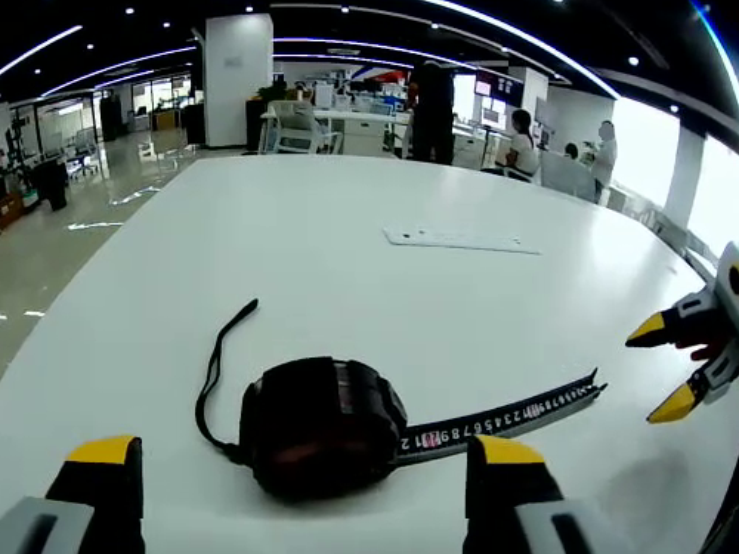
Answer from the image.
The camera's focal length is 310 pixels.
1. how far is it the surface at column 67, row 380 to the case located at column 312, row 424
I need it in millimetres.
241
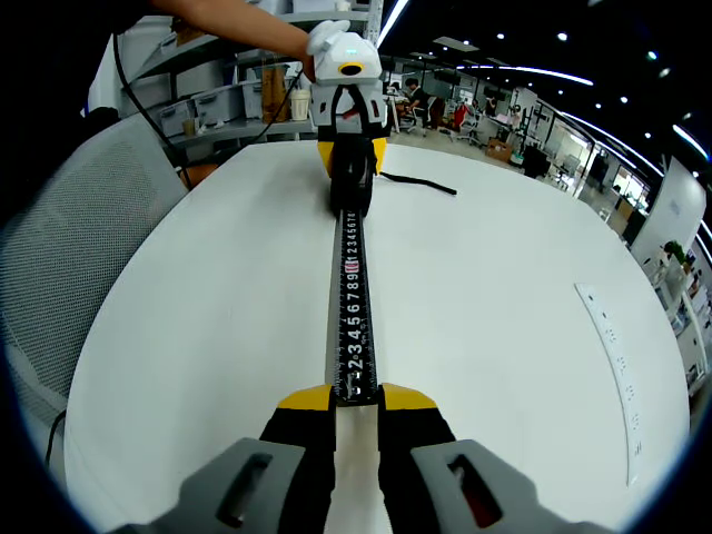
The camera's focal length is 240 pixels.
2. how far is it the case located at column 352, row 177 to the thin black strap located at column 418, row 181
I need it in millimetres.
165
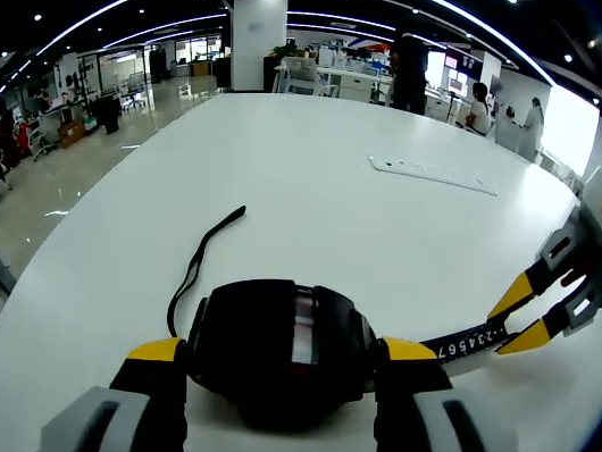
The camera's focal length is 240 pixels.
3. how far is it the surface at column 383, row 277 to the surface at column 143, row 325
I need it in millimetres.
198
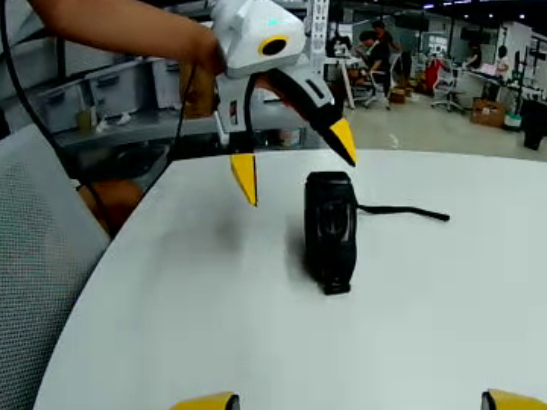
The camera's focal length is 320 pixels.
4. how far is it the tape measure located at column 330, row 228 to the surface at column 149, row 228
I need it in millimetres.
253
